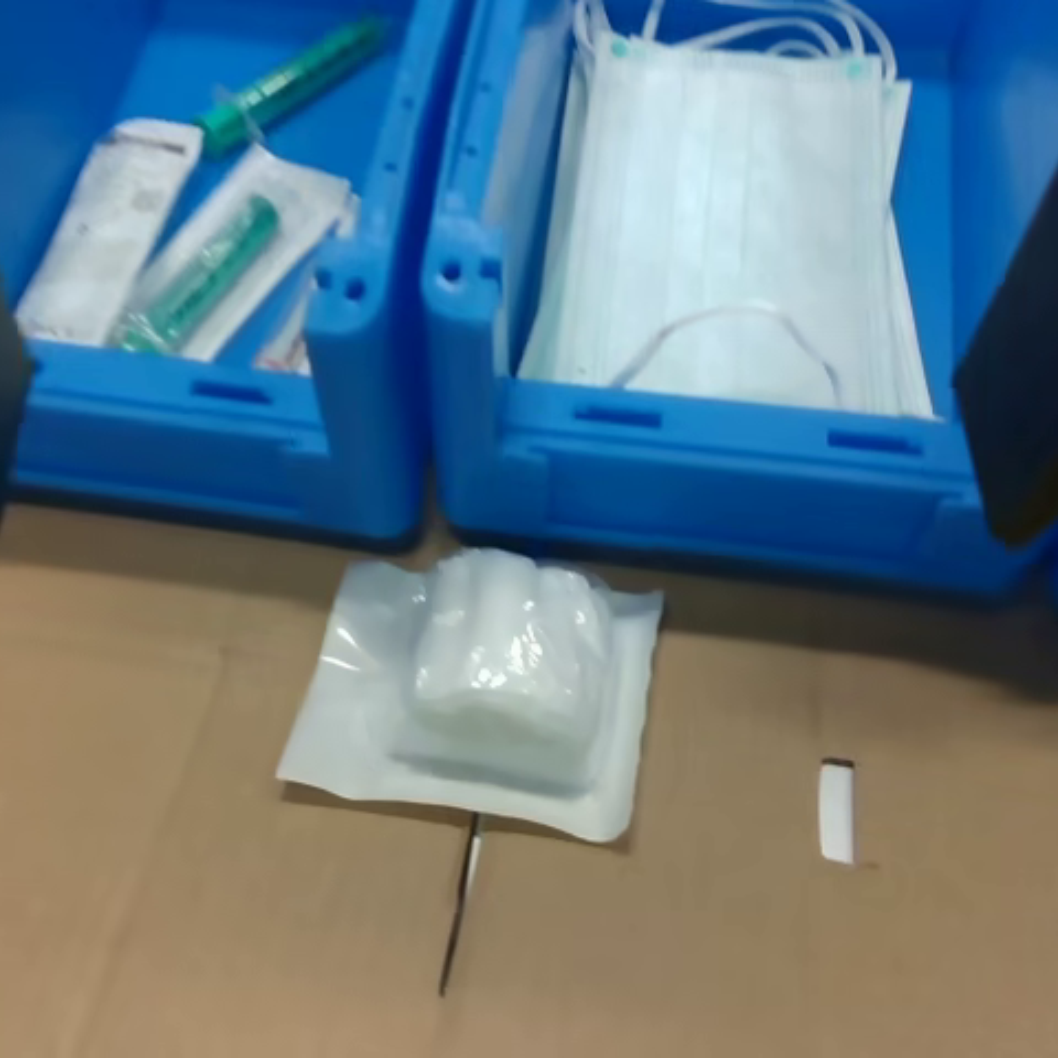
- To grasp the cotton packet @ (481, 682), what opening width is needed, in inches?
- 3.3 in
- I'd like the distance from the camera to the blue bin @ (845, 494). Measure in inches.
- 12.7 in
